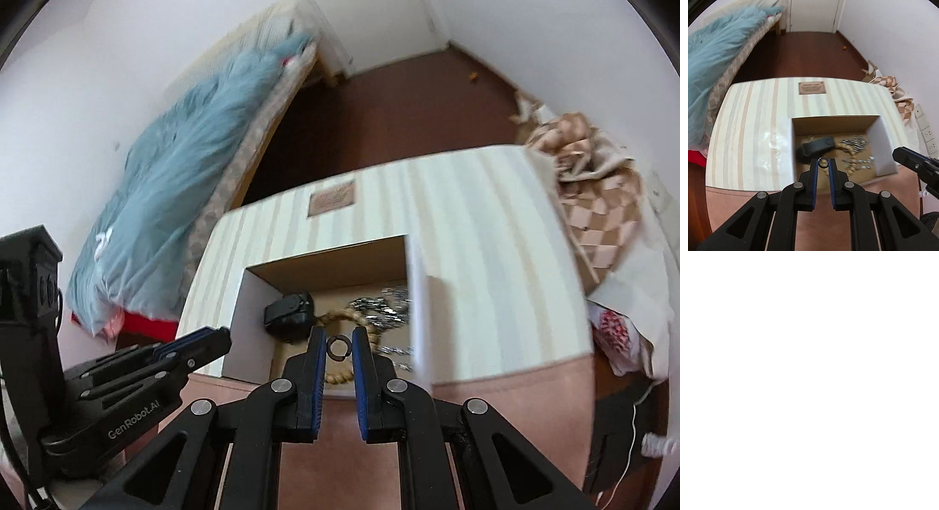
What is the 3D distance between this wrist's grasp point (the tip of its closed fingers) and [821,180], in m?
0.107

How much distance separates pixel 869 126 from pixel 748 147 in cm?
27.8

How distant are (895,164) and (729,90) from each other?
0.487 meters

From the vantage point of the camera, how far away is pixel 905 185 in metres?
0.207

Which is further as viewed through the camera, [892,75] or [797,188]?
[892,75]

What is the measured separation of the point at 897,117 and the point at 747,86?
482 millimetres

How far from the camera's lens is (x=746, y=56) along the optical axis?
508mm

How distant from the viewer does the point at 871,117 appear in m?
0.215

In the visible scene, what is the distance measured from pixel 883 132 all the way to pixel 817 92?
0.656 ft

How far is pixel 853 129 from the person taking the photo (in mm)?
250

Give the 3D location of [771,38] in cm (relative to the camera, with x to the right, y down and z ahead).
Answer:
(-72.3, -145.1, 148.9)

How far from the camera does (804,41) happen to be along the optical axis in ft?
4.652

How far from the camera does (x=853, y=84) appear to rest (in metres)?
0.351

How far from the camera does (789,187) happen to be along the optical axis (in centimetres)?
6.7

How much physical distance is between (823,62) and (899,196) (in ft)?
4.203

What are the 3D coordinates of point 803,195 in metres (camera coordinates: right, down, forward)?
(-0.007, 0.044, 0.065)

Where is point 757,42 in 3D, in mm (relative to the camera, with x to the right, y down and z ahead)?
(-425, -609, 645)

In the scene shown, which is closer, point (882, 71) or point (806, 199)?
point (806, 199)

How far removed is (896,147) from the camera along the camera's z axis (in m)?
0.257

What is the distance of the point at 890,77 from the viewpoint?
2.101 ft

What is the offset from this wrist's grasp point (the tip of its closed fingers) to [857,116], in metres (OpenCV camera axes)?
(0.072, -0.058, 0.079)

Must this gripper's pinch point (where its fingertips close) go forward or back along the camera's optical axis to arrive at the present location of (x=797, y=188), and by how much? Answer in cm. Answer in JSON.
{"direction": "back", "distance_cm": 6.2}

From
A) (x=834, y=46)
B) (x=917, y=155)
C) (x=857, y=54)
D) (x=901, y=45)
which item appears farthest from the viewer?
(x=834, y=46)

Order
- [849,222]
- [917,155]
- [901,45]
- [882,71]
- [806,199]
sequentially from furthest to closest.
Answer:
[882,71] → [901,45] → [849,222] → [917,155] → [806,199]

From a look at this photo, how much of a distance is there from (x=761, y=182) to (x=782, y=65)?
1.173 meters

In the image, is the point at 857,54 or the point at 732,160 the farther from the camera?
the point at 857,54

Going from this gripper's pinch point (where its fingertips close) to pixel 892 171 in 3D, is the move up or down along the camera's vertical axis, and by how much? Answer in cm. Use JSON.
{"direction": "down", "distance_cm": 4.3}
